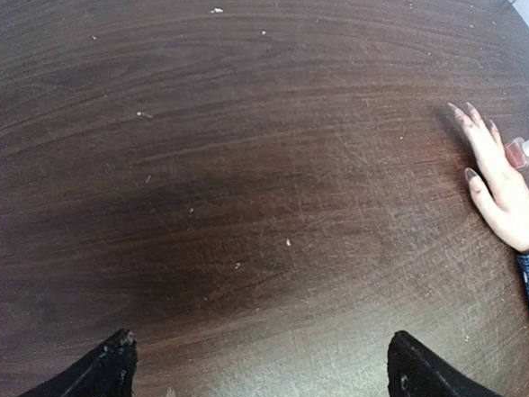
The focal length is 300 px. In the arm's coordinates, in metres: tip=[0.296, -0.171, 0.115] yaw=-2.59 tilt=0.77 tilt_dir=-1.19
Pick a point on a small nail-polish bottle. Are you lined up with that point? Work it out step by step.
Small nail-polish bottle: at (520, 150)
Going straight down, the gripper lands at: (237, 324)
Offset right in the picture ~ 0.338 m
Offset up in the picture ~ 0.163 m
Picture right, in the arm's axes = (cos(yaw), sin(yaw)) = (cos(-2.59), sin(-2.59)) = (-0.852, -0.524)
Picture up, in the arm's axes = (-sin(yaw), cos(yaw)) = (0.524, -0.852)
Move = offset right * picture right + offset up * picture up = 0.338 * (-0.852, -0.524) + 0.163 * (0.524, -0.852) = (-0.203, -0.316) m
New position = tip + move = (0.296, -0.171) + (-0.203, -0.316) = (0.093, -0.487) m
Distance to move = sqrt((-0.203)**2 + (-0.316)**2) = 0.376 m
Lined up (within 0.02 m)? 0.376 >= 0.02, so no
